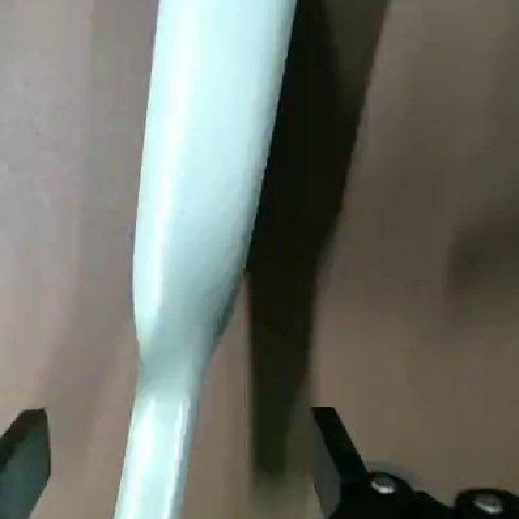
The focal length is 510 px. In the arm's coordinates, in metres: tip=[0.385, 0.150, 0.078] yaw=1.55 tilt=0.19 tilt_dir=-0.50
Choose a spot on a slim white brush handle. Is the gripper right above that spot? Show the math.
Slim white brush handle: at (209, 160)
Going straight down, the gripper lands at: (184, 414)
Gap right in the picture ≈ 0.007 m
Gap up in the picture ≈ 0.078 m
Picture right, in the arm's axes = (cos(yaw), sin(yaw)) = (cos(1.55), sin(1.55)) = (0.021, 1.000)
Picture up, in the arm's axes = (-sin(yaw), cos(yaw)) = (-1.000, 0.021)
Move = gap right · picture right + gap up · picture up = 0.007 · (0.021, 1.000) + 0.078 · (-1.000, 0.021) = (-0.078, 0.009) m
New position = tip + move = (0.385, 0.150) + (-0.078, 0.009) = (0.307, 0.159) m
Distance to move = √((-0.078)² + 0.009²) = 0.079 m
Lined up (within 0.02 m)? 0.079 ≥ 0.02, so no
